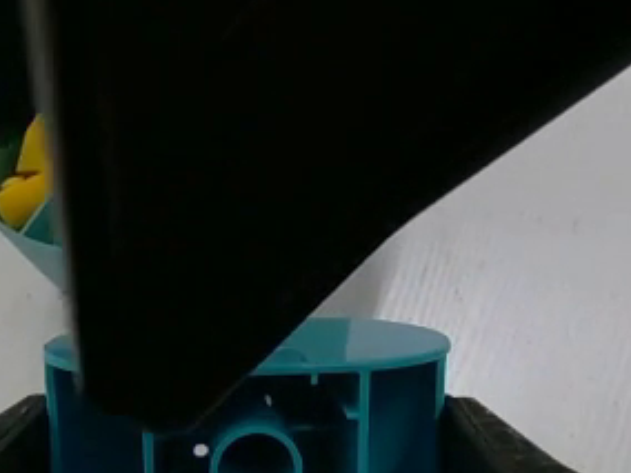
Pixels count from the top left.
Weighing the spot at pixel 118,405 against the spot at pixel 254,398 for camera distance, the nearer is the spot at pixel 118,405.
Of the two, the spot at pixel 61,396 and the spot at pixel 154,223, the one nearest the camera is the spot at pixel 154,223.
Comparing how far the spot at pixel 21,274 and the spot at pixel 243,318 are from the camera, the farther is the spot at pixel 21,274.
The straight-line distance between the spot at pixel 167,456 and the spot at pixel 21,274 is 12.4 inches.
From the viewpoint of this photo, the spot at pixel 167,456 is 5.0 inches away.
